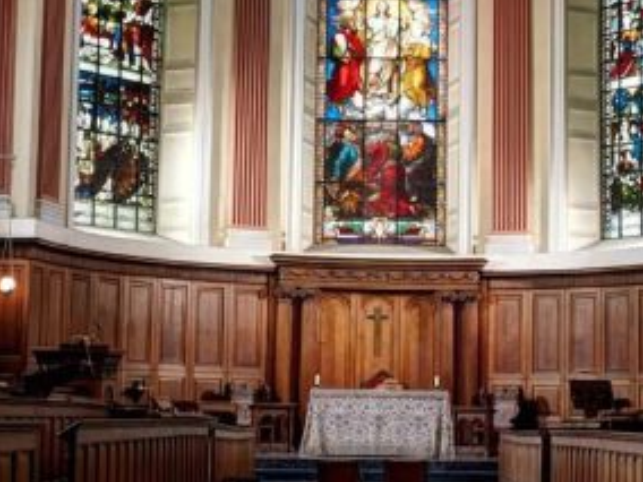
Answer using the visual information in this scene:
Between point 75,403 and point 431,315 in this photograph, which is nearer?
point 75,403

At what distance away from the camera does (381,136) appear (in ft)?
83.3

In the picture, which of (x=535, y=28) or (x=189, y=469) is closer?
(x=189, y=469)

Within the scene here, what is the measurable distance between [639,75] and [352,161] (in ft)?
17.9

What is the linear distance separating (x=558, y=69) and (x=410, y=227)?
3921mm

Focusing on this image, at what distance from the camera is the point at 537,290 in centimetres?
2328

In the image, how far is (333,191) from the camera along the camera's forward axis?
25.2 meters

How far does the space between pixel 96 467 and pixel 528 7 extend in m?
17.7

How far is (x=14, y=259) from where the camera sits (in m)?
20.6

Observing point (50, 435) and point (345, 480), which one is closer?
point (50, 435)

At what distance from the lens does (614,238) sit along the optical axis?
78.1 ft

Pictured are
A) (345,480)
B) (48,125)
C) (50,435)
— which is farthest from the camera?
(48,125)

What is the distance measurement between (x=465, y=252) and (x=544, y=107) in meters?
2.95

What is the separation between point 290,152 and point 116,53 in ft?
11.7

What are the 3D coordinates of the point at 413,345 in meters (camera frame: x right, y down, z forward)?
(1.59, 1.81, 23.31)

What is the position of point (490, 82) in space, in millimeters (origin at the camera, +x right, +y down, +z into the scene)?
(3061, -2866, 24504)

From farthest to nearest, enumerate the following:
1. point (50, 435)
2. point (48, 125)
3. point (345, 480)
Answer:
point (48, 125) > point (345, 480) > point (50, 435)

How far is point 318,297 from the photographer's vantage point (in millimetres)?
23377

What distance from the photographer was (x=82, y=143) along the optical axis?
23668 millimetres

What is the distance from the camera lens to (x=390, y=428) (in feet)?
65.8

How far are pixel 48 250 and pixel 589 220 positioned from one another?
31.2 ft

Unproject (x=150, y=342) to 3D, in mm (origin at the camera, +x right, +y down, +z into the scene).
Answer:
(-2858, 1711, 22653)

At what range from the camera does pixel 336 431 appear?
2006 cm
